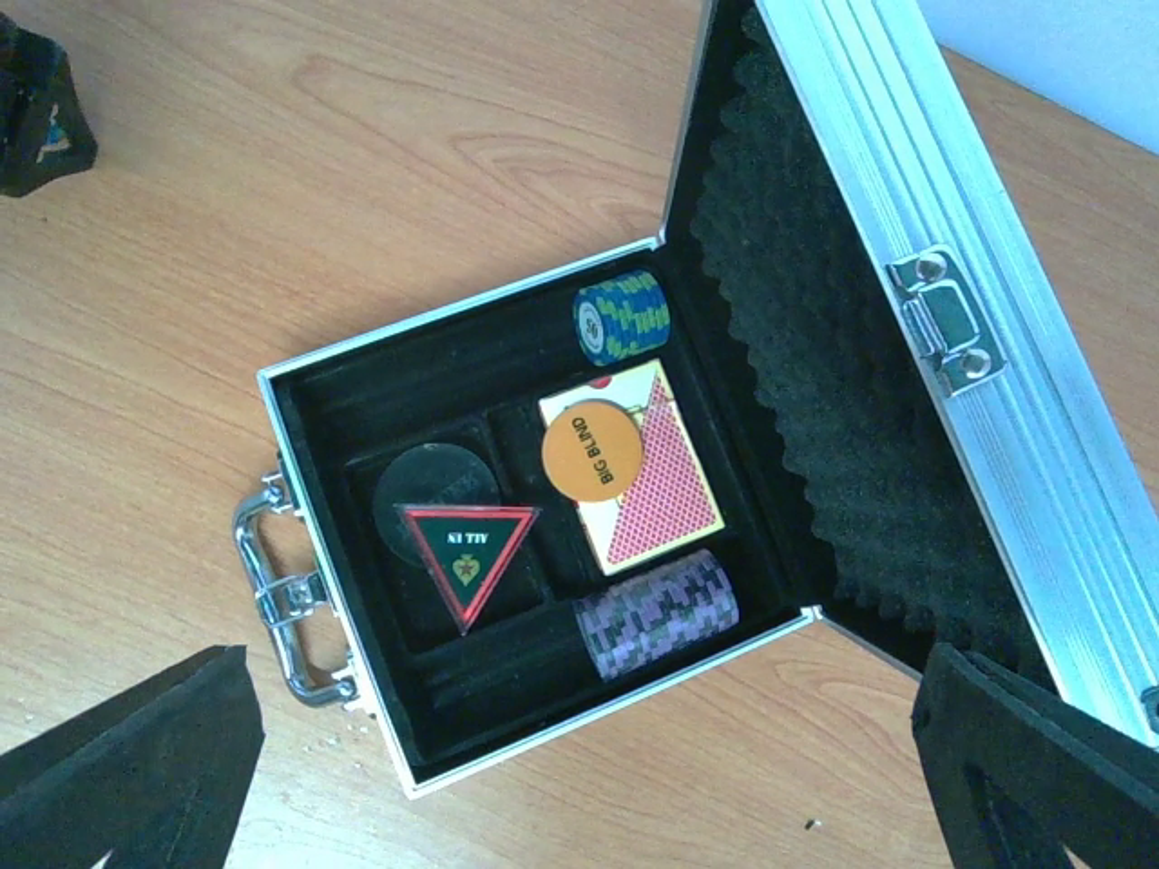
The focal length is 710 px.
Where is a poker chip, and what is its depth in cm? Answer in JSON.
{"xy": [622, 315], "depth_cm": 34.1}
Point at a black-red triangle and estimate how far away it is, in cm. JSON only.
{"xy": [468, 544], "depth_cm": 34.1}
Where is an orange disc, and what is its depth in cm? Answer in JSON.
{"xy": [593, 448], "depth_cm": 34.4}
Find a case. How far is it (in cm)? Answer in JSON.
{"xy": [919, 469], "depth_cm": 20.5}
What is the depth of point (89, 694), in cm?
32.8
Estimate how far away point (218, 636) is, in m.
0.339
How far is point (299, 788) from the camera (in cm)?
33.5
